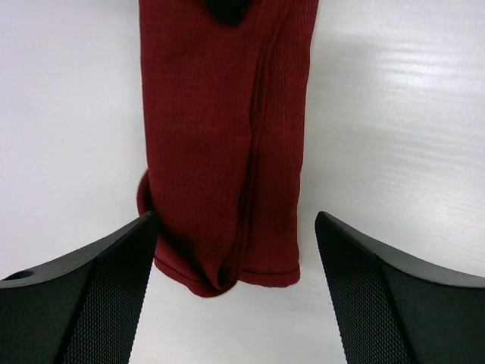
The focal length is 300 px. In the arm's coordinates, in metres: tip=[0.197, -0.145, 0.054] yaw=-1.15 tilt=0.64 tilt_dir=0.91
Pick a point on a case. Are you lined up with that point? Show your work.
Case: at (219, 114)
Spot straight below the gripper: (248, 205)
Offset right in the picture ≈ -0.016 m
Offset up in the picture ≈ 0.050 m
Picture right, in the arm's axes = (cos(yaw), sin(yaw)) = (cos(-1.15), sin(-1.15)) = (0.408, -0.913)
Picture up, in the arm's axes = (-sin(yaw), cos(yaw)) = (0.913, 0.408)
Move = offset right × picture right + offset up × picture up = -0.016 × (0.408, -0.913) + 0.050 × (0.913, 0.408) = (0.039, 0.035) m
Target = tip + move = (0.197, -0.145) + (0.039, 0.035) = (0.236, -0.110) m
Length of the move = √(0.039² + 0.035²) = 0.052 m
Lined up (within 0.02 m)? 0.052 ≥ 0.02, so no
